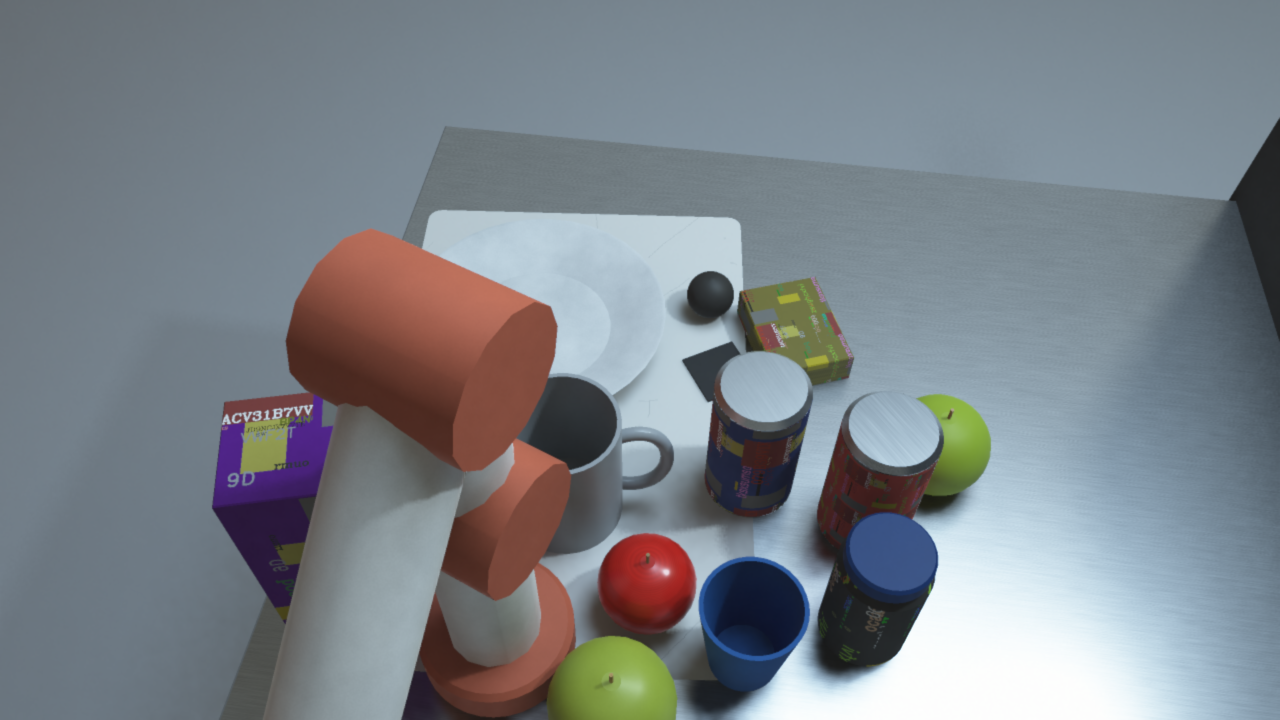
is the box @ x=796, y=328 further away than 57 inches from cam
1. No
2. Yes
1. No
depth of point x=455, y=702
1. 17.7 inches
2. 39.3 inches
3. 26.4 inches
3. 26.4 inches
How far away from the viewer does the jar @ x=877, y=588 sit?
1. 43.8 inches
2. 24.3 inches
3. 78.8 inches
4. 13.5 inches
2. 24.3 inches
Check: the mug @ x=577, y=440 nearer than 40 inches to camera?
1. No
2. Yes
2. Yes
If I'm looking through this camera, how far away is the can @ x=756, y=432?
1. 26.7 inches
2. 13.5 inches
1. 26.7 inches
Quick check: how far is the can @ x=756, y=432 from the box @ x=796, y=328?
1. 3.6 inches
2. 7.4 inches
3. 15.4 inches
2. 7.4 inches
